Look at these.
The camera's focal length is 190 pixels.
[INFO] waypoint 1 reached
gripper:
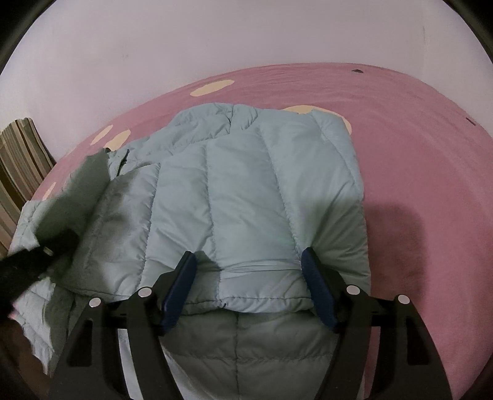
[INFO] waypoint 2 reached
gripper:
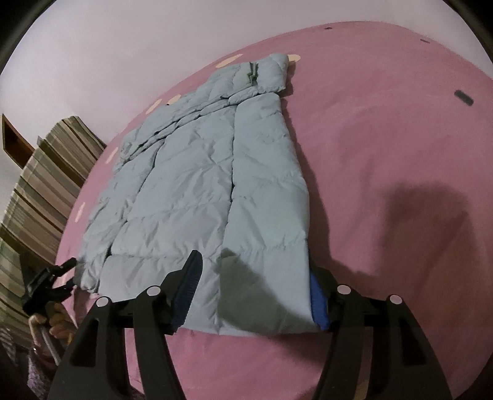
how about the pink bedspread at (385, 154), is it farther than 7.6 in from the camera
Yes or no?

No

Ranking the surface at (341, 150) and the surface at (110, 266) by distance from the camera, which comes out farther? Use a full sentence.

Looking at the surface at (341, 150) and the surface at (110, 266), the one further back is the surface at (110, 266).

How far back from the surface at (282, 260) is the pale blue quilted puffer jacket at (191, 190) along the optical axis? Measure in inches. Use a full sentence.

The distance from the camera to the pale blue quilted puffer jacket at (191, 190) exceeds that to the surface at (282, 260) by 3.0 in.

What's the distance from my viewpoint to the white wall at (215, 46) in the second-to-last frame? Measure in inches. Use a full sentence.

The white wall at (215, 46) in the second-to-last frame lies at roughly 15.8 in from the camera.

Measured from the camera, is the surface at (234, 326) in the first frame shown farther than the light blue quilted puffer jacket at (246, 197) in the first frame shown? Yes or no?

No

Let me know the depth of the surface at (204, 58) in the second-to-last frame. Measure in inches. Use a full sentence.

The estimated depth of the surface at (204, 58) in the second-to-last frame from the camera is 17.0 in.

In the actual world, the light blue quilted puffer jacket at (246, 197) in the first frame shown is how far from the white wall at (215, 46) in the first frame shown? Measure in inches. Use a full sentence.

The straight-line distance between the light blue quilted puffer jacket at (246, 197) in the first frame shown and the white wall at (215, 46) in the first frame shown is 21.7 in.

